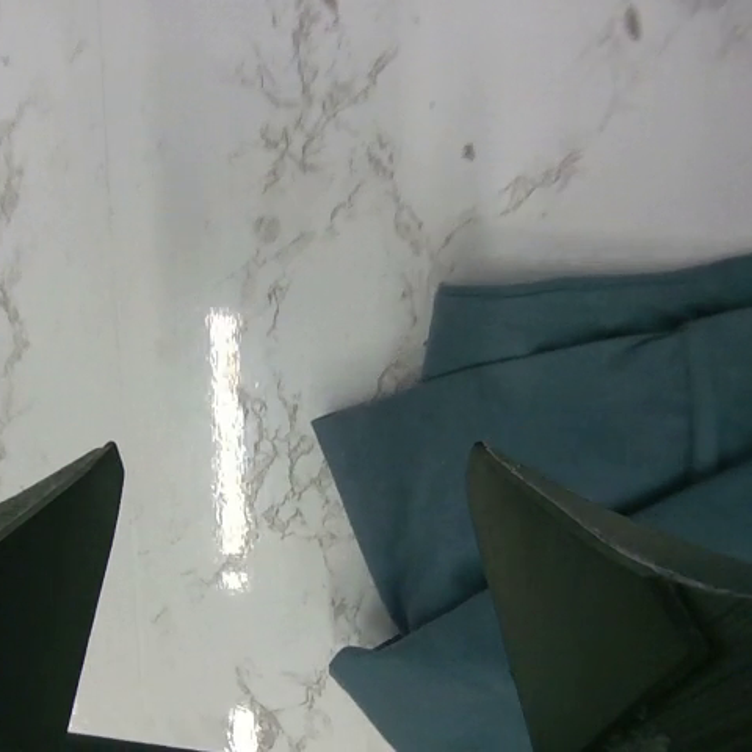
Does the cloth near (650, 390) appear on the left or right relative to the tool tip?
Looks like right.
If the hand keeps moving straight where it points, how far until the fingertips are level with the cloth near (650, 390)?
Roughly 7.5 centimetres.
